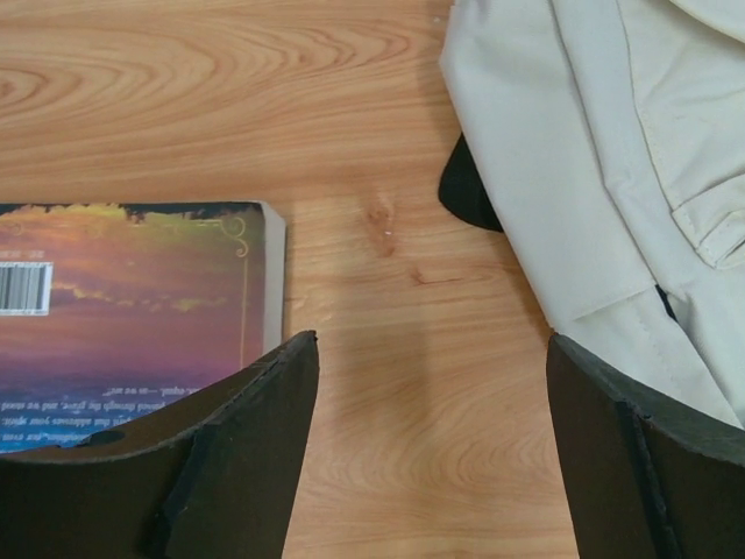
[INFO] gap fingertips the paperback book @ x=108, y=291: 15 centimeters
